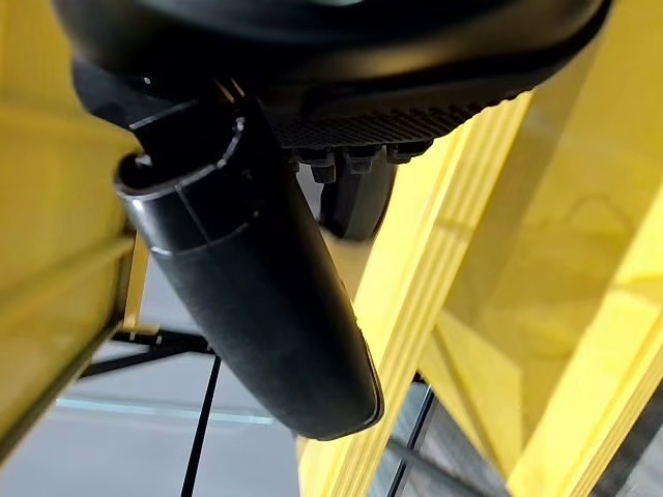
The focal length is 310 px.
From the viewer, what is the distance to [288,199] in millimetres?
67

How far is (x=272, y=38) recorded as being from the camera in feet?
0.16

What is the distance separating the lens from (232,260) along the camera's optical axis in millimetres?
64

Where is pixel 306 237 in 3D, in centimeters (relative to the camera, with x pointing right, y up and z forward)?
(-0.6, 0.4, 7.2)

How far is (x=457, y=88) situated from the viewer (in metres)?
0.06

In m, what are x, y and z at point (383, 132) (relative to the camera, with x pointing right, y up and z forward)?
(0.013, 0.031, 0.079)

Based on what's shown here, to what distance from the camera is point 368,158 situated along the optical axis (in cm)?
12.1

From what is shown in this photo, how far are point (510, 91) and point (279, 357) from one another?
76 mm

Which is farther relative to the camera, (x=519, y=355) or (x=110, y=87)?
(x=519, y=355)

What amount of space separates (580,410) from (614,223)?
11.72 inches

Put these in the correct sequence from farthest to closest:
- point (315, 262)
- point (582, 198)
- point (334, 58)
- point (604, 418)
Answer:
1. point (582, 198)
2. point (604, 418)
3. point (315, 262)
4. point (334, 58)

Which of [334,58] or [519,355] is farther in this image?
[519,355]

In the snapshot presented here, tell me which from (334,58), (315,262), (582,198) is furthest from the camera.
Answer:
(582,198)

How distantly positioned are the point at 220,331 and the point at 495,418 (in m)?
0.71

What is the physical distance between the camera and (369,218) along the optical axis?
1.320 ft

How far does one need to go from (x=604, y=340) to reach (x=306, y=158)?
57.8 cm

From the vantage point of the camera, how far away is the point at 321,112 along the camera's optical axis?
0.07 metres

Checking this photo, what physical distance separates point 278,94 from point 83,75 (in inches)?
1.30

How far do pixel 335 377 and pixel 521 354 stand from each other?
644 mm

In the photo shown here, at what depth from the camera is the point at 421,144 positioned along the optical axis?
106 mm

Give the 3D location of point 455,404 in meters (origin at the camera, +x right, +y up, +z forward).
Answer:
(0.285, -0.342, 0.722)

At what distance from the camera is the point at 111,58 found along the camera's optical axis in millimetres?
50
